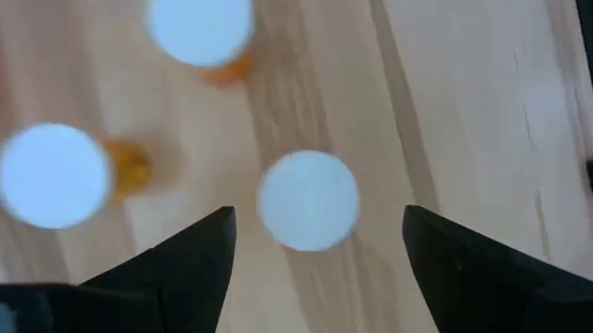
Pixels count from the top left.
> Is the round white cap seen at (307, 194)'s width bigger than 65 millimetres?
No
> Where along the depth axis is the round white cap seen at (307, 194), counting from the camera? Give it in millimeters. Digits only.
153
